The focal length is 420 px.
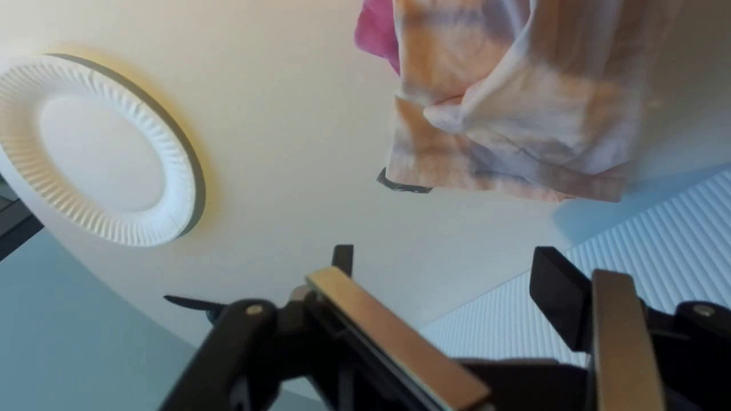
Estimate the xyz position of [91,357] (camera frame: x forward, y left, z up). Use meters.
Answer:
(1.011, 0.664, -0.360)

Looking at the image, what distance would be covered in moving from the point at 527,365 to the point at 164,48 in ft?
1.262

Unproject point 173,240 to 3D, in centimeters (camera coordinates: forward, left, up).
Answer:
(52.5, 24.3, -4.0)

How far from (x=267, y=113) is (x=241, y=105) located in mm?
25

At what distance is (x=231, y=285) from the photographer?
557mm

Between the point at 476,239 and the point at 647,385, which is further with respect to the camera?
the point at 476,239

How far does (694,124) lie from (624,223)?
0.094m

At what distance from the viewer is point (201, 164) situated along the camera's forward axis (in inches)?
17.30

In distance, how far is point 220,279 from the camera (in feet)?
1.824

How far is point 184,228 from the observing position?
48.0 cm

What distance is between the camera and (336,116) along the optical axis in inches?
14.50

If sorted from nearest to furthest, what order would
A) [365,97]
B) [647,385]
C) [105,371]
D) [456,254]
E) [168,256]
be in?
[647,385]
[365,97]
[456,254]
[168,256]
[105,371]

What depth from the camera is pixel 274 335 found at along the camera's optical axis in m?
0.105

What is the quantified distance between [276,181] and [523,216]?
0.243m

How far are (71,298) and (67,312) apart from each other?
54 millimetres

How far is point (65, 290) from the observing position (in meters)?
1.228

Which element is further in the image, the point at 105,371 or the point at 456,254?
the point at 105,371

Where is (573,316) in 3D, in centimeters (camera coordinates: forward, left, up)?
(13.3, -6.5, -3.5)

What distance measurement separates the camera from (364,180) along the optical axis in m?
0.404

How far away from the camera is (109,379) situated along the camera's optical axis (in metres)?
0.954

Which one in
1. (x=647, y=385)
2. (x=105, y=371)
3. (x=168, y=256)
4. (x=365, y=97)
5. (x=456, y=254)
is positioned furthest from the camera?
(x=105, y=371)

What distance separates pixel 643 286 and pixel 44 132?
23.10 inches

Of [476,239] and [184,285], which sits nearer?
[476,239]
